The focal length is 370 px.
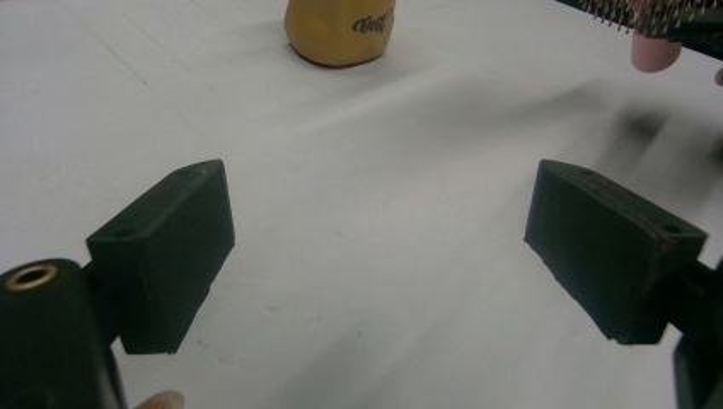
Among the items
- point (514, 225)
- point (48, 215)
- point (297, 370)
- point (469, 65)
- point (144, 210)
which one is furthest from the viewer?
point (469, 65)

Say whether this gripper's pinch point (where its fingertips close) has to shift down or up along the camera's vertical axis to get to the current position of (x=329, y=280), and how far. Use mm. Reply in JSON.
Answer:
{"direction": "down", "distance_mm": 36}

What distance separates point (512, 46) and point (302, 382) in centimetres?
37.4

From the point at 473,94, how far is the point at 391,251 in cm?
17.7

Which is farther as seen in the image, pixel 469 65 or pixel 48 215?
pixel 469 65

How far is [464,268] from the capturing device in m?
0.173

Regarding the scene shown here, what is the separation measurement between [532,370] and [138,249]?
0.144 m

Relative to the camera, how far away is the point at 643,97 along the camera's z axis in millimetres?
341

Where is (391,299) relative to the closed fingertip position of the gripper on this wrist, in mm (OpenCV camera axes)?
(8, 44, 47)

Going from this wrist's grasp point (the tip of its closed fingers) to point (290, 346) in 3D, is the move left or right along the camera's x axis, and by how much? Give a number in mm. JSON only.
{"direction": "left", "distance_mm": 31}

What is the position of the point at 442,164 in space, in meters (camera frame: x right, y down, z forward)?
(0.049, -0.025, 0.223)

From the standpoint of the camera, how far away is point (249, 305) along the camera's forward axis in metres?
0.143

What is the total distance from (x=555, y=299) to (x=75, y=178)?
0.752 feet

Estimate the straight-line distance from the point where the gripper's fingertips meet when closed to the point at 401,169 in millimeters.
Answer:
109

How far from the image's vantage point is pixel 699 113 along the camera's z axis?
33.6cm

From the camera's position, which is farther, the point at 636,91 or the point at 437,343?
the point at 636,91

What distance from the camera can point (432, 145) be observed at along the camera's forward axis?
0.770 ft

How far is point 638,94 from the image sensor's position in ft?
1.131

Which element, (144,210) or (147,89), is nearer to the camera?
(144,210)

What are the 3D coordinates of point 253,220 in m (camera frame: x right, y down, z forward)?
(-0.050, 0.007, 0.171)

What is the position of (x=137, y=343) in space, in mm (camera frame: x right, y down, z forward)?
(-41, 26, 68)

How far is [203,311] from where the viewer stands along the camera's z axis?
13.8 centimetres

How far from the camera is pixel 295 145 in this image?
0.699 feet

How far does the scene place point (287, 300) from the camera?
0.147m

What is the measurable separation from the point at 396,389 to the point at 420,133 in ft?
0.523

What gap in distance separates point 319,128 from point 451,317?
5.32 inches

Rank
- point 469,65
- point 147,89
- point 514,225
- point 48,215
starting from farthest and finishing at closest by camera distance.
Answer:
point 469,65
point 147,89
point 514,225
point 48,215
